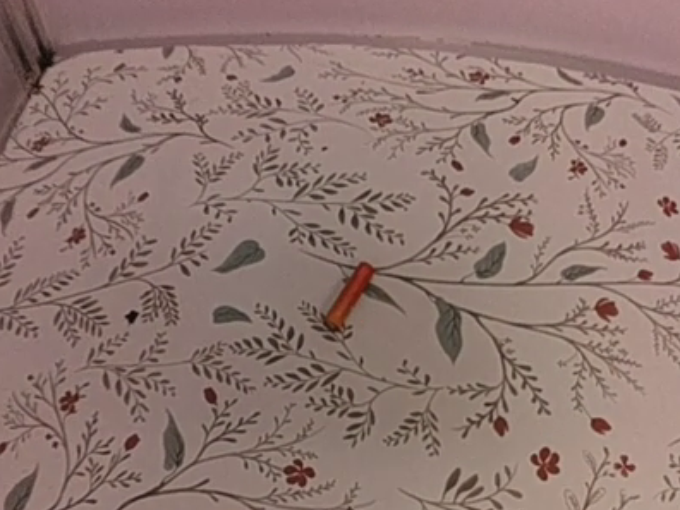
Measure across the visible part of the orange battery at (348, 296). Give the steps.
Physical size: about 4.2 cm
Endpoints: (331, 327), (368, 264)
Size in pixels = sqrt((368 - 331)^2 + (327 - 264)^2) = 73 px
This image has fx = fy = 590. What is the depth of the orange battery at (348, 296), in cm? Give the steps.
Distance from the camera = focal length * physical size / size in pixels = 590 * 4.2 / 73 = 33.9 cm
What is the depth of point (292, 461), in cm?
28.7
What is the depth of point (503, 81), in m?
0.424
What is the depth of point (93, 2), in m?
0.397
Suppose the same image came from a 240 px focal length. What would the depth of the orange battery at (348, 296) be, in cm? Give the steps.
Distance from the camera = focal length * physical size / size in pixels = 240 * 4.2 / 73 = 13.8 cm
